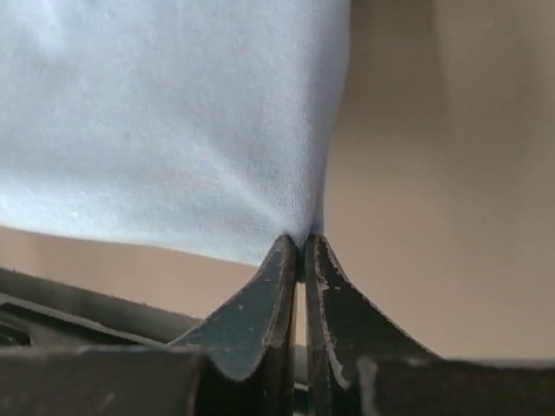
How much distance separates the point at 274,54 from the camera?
0.172m

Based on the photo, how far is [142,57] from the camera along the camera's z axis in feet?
0.664

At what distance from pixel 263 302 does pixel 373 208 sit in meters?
0.134

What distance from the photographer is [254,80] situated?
0.176m

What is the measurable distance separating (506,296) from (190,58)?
147mm

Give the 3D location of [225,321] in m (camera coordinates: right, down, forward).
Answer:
(-0.008, 0.018, 0.090)

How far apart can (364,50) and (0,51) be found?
162mm

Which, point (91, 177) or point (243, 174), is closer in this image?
point (243, 174)

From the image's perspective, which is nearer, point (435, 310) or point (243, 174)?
point (243, 174)

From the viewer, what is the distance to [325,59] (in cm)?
16.4

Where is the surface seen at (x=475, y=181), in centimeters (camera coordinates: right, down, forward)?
(7.3, -1.0, 19.5)

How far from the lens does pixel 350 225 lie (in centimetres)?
23.2

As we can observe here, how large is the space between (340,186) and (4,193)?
0.135 meters

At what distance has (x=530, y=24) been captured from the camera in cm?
16.7

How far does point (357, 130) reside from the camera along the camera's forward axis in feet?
0.707

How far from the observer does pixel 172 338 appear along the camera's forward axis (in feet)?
1.084

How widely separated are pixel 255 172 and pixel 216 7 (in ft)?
0.208

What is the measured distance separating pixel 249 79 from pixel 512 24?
0.089m

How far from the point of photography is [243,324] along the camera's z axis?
88mm

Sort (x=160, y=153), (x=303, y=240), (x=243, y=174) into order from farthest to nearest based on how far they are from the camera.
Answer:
(x=160, y=153)
(x=243, y=174)
(x=303, y=240)

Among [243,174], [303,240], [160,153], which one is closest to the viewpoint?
[303,240]

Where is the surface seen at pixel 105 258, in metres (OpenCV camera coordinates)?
(-0.105, 0.030, 0.340)
